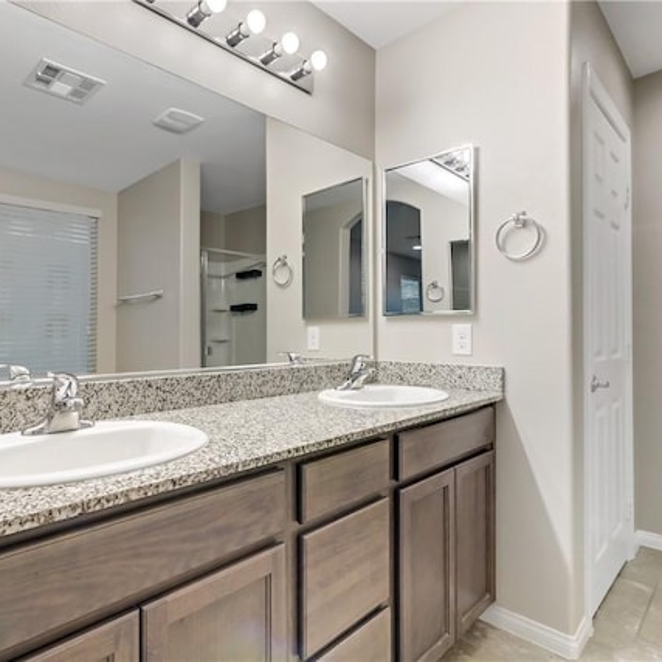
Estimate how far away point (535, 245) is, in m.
1.720
